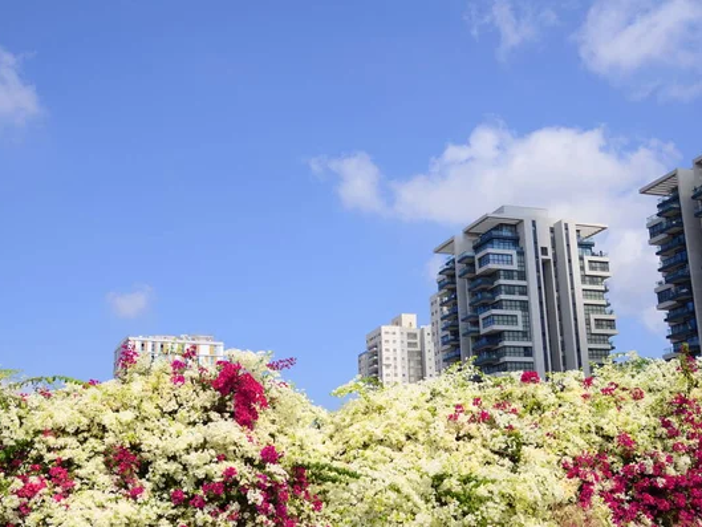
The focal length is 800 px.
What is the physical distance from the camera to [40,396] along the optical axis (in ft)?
42.2

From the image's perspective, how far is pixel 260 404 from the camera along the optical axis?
12.9 m

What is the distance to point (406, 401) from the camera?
14877mm

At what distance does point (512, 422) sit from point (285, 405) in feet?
13.4

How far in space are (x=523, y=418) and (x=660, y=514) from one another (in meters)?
2.87

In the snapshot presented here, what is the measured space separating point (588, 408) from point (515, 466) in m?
2.83

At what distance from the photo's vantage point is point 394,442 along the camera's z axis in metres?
13.5

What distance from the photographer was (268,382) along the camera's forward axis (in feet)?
44.1

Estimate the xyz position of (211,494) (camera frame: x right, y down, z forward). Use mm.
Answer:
(-1987, 3294, 11338)

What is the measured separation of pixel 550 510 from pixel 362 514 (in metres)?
3.63

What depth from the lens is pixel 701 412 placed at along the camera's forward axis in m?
16.0

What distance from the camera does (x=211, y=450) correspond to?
11534 mm

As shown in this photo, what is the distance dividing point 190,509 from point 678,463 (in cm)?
882

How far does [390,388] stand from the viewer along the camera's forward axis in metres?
15.9

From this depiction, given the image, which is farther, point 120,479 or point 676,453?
point 676,453

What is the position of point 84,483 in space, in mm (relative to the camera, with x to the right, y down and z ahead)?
(-3885, 3210, 11576)

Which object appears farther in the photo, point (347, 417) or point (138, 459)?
point (347, 417)

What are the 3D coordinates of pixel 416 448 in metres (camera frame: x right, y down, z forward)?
(1.09, 3.09, 13.31)

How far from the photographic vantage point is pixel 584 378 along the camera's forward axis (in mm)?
18154

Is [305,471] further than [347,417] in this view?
No

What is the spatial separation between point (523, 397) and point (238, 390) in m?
6.35
